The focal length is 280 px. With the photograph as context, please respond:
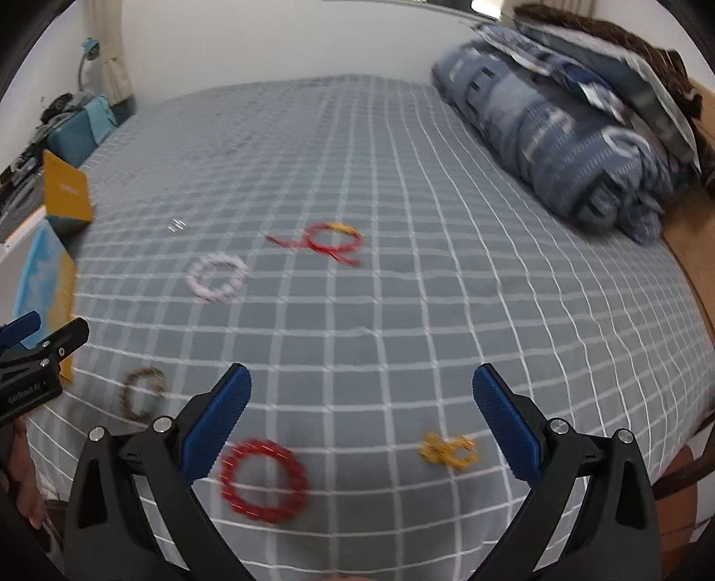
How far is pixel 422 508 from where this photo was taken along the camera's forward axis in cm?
16.1

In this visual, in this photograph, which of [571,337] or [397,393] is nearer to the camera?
[397,393]

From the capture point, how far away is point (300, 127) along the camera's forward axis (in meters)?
0.625

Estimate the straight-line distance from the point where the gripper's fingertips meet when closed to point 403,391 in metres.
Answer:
0.116

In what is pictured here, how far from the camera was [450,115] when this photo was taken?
0.742m

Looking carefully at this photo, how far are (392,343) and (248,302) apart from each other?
152 mm

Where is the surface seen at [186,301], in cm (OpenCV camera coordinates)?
(-20.0, 1.1, 26.2)

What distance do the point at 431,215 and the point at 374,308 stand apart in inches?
7.54

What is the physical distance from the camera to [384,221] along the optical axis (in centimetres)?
37.3

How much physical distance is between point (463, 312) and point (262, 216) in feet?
0.972

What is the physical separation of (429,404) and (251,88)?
1.174m

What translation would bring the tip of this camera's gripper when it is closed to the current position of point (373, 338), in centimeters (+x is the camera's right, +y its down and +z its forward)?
(0.7, 0.8, 12.9)

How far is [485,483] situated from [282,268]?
0.978ft

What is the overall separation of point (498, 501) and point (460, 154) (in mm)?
669

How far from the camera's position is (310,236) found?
33.7 centimetres

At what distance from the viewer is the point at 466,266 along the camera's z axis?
0.320 metres

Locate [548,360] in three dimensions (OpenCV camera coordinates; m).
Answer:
(0.197, 0.074, 0.242)

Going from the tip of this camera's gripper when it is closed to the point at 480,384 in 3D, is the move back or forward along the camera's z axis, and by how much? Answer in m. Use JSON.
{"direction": "back", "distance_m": 0.030}

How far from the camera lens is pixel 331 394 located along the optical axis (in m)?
0.222

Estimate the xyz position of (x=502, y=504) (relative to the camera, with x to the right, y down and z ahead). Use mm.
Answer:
(115, 179, 158)

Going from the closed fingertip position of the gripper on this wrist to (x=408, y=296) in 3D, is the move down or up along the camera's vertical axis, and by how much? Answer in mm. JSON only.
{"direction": "up", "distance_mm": 31}

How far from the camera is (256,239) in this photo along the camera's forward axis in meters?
0.332

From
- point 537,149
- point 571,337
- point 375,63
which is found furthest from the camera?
point 375,63

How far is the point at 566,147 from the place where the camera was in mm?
338

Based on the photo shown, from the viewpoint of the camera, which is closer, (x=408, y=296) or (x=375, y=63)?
(x=408, y=296)

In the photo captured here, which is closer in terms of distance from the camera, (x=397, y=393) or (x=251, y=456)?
(x=251, y=456)

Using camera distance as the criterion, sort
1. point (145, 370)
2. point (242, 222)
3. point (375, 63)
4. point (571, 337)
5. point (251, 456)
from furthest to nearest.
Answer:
point (375, 63) → point (242, 222) → point (571, 337) → point (145, 370) → point (251, 456)
